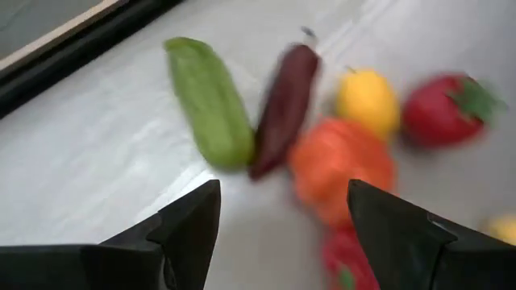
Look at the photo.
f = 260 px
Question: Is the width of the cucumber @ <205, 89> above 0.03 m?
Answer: yes

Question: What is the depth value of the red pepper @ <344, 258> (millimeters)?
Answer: 187 mm

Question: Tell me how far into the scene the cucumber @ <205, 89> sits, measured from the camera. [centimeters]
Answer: 19.9 cm

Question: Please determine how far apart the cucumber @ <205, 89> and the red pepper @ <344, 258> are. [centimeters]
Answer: 16.2 cm

